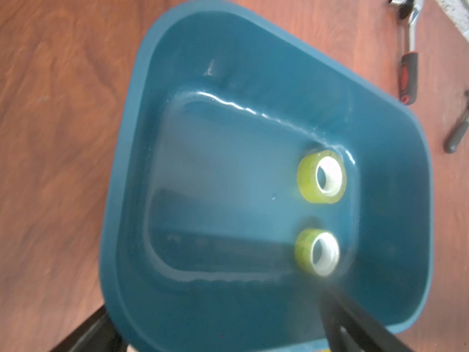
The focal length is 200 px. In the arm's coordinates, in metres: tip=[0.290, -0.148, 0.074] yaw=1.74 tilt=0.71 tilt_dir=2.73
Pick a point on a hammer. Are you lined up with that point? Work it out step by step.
Hammer: at (408, 96)
Going straight down, the gripper lands at: (195, 259)
Gap right in the image ≈ 0.297 m
Gap up in the image ≈ 0.178 m
Image right, in the arm's axes = (cos(yaw), sin(yaw)) = (cos(1.74), sin(1.74)) = (-0.168, 0.986)
Image up, in the arm's axes = (-sin(yaw), cos(yaw)) = (-0.986, -0.168)
Move = gap right × image right + gap up × image up = 0.297 × (-0.168, 0.986) + 0.178 × (-0.986, -0.168) = (-0.225, 0.263) m
New position = tip + move = (0.290, -0.148) + (-0.225, 0.263) = (0.065, 0.115) m
Length of the move = √((-0.225)² + 0.263²) = 0.346 m
Lined up (within 0.02 m)? 0.346 ≥ 0.02, so no
